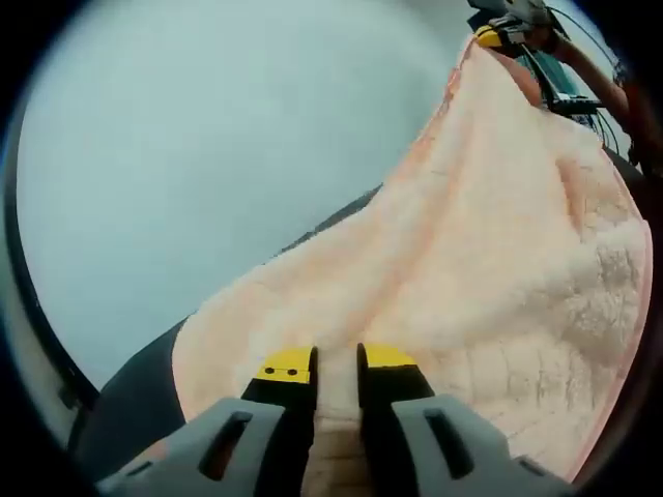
What distance separates the spot at (277, 247) from the camera? Use cm. Return JSON.
Answer:
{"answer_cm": 49.9}
Is the spot at (175, 265) nearer to the camera than the spot at (357, 186), or the other way round? Return JSON.
Answer:
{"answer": "spot at (175, 265)"}
What depth would a depth sensor at the camera report for the pale grey wall near (207, 135)? Use cm. Return JSON.
Answer:
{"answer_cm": 38.2}
